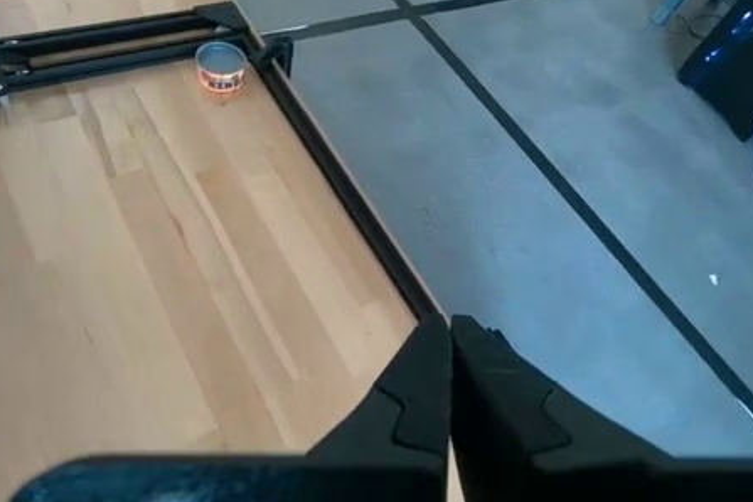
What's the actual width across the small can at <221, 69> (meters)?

0.065 m.

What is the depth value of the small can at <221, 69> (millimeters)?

724 mm.

